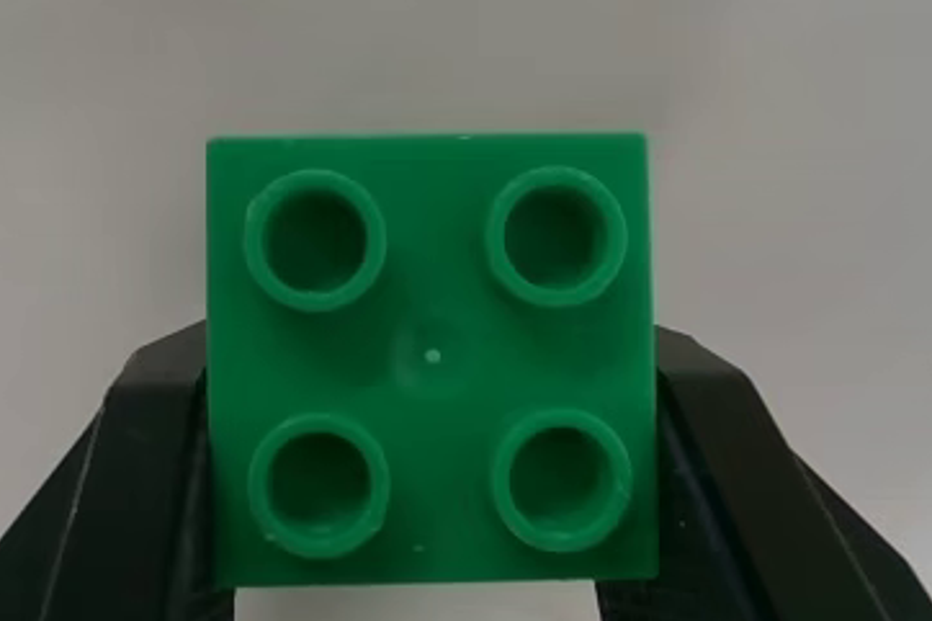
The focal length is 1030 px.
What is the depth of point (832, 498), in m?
0.07
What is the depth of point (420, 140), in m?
0.07
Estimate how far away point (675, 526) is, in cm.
7.0
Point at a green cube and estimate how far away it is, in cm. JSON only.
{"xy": [431, 385], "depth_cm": 7.3}
